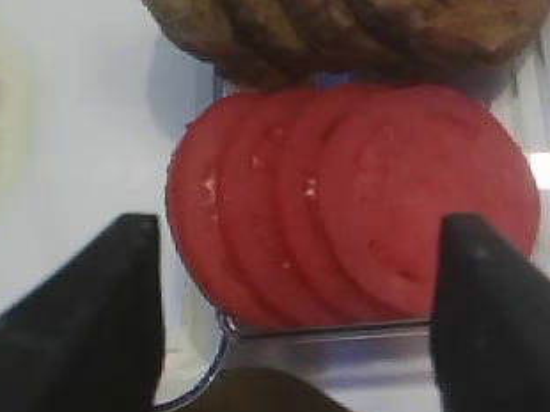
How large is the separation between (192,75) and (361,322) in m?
0.141

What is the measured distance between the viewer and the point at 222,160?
289 millimetres

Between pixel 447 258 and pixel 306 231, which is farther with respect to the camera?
pixel 306 231

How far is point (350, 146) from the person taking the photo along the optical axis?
0.293 meters

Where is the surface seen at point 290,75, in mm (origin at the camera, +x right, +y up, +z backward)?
(5, 47, -309)

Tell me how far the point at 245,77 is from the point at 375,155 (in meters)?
0.054

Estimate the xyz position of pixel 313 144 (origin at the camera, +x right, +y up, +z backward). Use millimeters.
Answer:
(13, 21, -295)

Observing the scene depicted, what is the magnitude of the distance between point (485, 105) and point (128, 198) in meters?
0.150

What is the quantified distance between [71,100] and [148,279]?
0.939ft

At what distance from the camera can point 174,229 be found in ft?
0.927

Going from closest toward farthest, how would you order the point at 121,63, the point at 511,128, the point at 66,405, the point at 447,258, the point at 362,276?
the point at 66,405 < the point at 447,258 < the point at 362,276 < the point at 511,128 < the point at 121,63

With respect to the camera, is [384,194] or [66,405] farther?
[384,194]

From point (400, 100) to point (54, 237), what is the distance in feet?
0.527

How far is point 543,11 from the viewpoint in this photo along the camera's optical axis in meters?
0.309

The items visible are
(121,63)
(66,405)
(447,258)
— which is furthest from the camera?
(121,63)

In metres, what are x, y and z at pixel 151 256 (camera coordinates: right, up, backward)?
(-0.016, -0.006, -0.114)

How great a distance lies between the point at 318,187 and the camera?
28.8 cm

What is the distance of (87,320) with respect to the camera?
0.089 meters

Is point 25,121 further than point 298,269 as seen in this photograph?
Yes

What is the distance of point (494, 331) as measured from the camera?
0.303ft

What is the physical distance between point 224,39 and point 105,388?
21.4cm

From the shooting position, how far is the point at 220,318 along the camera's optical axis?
290 mm

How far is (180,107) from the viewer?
0.366m
